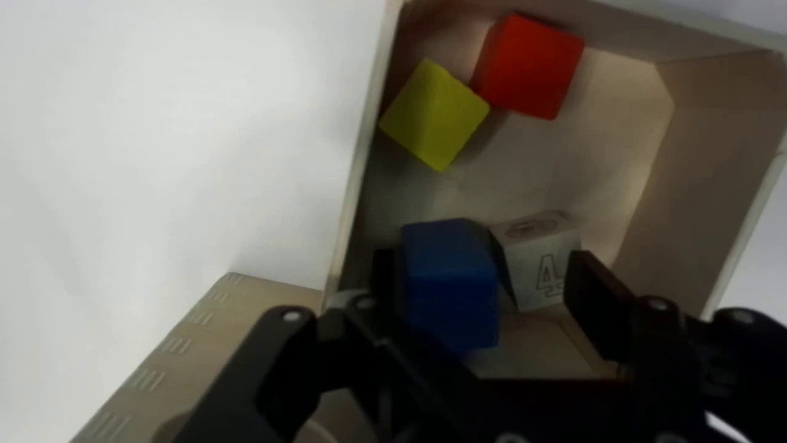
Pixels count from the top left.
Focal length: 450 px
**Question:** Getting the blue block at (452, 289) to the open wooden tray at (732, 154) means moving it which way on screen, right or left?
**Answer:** Right.

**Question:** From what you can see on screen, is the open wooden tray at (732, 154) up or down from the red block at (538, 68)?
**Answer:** Down.

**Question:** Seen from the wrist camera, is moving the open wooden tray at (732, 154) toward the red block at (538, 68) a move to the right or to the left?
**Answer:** Left.

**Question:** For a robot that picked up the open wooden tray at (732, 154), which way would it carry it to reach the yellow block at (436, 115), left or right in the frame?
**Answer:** Left.

